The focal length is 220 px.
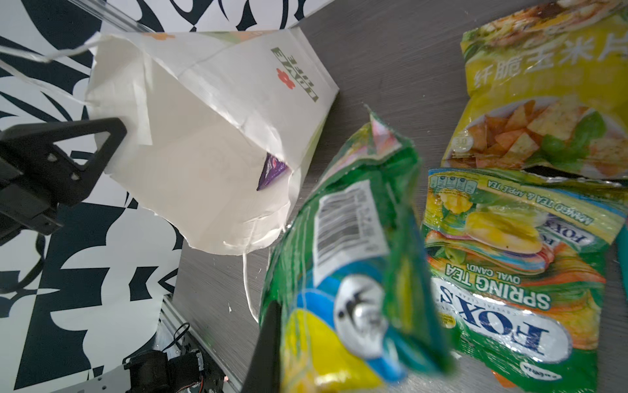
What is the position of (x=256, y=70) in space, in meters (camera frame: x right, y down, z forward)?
(-0.038, -0.103, 0.190)

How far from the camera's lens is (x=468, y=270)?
0.647 feet

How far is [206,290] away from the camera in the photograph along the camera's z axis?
562 mm

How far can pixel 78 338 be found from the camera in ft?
1.941

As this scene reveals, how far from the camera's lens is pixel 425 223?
239 millimetres

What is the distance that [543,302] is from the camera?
16.5 cm

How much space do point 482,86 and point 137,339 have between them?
986mm

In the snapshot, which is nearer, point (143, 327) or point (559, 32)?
point (559, 32)

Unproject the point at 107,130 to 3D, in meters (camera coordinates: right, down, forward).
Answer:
(-0.194, -0.064, 0.221)

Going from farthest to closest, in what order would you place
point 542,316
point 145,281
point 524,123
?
point 145,281 → point 524,123 → point 542,316

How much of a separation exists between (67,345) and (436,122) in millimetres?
952

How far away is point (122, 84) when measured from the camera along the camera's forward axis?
210 millimetres

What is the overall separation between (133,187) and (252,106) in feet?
0.596

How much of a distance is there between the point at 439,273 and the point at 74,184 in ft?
1.194

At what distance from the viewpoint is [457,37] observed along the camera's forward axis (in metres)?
0.267

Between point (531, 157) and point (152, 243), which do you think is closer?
point (531, 157)

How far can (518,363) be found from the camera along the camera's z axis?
0.176 metres

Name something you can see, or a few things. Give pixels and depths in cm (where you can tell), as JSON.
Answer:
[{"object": "purple snack packet", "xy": [271, 170]}, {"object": "yellow chip packet", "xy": [544, 102], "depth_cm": 17.9}, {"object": "green packet", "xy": [350, 238]}]
